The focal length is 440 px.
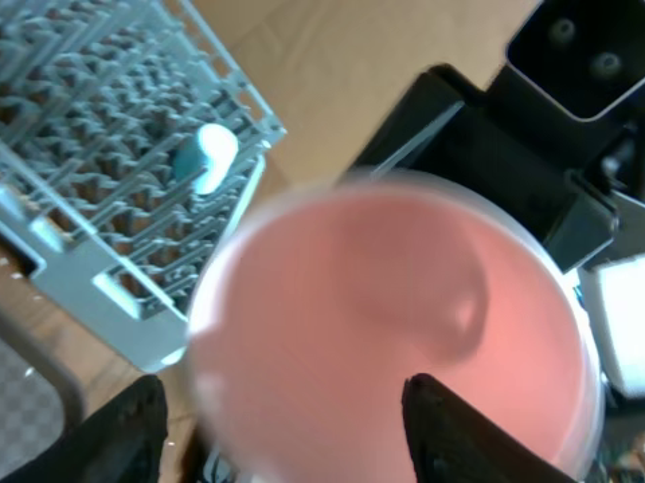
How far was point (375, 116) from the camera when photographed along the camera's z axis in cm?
86.8

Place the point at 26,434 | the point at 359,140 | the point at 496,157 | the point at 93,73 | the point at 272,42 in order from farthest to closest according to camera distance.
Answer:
the point at 359,140 → the point at 272,42 → the point at 93,73 → the point at 26,434 → the point at 496,157

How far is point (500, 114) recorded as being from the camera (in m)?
0.18

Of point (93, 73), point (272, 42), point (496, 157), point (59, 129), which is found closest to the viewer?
point (496, 157)

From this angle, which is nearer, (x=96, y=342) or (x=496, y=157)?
(x=496, y=157)

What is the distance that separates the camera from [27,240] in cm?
36.2

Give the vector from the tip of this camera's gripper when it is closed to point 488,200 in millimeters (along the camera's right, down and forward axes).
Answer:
(76, -50, 88)

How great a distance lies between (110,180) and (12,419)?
0.28 meters

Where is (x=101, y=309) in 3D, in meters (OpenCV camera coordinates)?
(-0.215, 0.066, 0.406)

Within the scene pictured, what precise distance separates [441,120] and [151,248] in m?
0.42

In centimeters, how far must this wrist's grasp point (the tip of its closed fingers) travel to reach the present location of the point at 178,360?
45.5

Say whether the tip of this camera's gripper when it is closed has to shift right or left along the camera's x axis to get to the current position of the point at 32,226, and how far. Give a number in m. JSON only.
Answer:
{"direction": "left", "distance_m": 0.240}

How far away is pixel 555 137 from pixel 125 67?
0.60 metres

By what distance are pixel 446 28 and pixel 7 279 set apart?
2.485 ft

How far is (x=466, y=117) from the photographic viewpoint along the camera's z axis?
0.17 m

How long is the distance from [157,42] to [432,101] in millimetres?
665

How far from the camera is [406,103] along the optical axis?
16.9 centimetres

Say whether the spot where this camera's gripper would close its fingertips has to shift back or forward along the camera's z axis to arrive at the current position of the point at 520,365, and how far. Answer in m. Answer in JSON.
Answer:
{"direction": "forward", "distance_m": 0.034}

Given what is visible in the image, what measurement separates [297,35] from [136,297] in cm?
60.7

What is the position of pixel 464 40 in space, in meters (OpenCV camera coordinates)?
(0.245, -0.350, 0.779)

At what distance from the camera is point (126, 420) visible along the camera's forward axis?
7.0 centimetres

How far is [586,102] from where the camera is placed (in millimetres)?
157

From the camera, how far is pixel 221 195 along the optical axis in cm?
64.0

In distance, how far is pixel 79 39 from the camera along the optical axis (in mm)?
544

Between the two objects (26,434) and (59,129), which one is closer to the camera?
(26,434)

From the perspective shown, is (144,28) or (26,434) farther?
(144,28)

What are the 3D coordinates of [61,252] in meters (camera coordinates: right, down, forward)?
(-0.232, 0.010, 0.369)
